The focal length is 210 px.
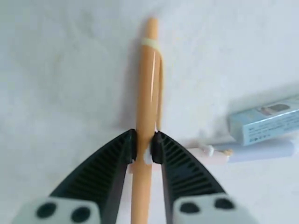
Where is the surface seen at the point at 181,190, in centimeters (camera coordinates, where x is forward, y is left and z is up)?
(8.7, -1.1, -3.2)

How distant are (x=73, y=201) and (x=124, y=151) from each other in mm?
45

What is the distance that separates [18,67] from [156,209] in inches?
5.79

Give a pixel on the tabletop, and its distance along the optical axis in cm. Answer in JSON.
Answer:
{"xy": [60, 69], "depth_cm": 12.4}

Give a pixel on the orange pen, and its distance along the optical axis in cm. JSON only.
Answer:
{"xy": [149, 83], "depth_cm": 13.3}

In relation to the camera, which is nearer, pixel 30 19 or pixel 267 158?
pixel 30 19

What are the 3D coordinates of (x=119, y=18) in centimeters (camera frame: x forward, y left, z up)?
(12.1, 1.9, 5.3)

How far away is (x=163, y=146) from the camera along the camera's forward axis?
12.0cm

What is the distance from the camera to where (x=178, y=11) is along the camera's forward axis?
5.04 inches

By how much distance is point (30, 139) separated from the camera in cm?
13.5

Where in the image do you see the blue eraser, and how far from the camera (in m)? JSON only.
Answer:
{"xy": [266, 124], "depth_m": 0.146}

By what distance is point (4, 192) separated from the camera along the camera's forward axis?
0.146m

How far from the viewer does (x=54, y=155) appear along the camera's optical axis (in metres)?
0.143

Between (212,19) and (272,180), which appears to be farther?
(272,180)

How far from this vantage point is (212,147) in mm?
160

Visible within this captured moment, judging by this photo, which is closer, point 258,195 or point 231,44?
point 231,44

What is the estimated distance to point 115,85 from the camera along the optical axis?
13.4cm

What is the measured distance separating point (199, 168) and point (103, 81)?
0.076 meters

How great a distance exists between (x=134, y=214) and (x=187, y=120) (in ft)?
0.251

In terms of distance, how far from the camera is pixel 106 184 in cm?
9.1
